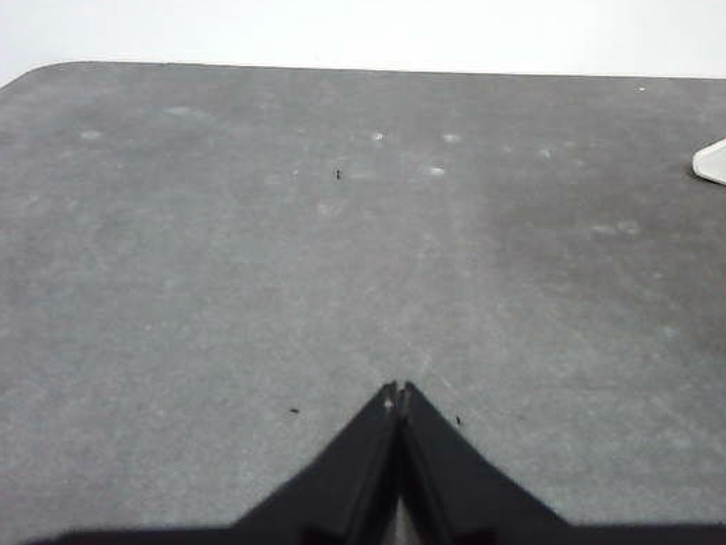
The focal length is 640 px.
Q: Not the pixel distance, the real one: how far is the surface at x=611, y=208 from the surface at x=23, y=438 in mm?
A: 368
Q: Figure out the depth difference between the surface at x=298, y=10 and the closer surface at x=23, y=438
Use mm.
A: 404
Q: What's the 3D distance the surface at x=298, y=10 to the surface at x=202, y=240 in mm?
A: 376
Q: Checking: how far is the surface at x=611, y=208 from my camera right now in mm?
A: 433
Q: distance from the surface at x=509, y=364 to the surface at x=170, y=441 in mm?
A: 154
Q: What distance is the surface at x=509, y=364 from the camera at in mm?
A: 300
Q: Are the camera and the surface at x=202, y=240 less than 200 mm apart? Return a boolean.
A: False
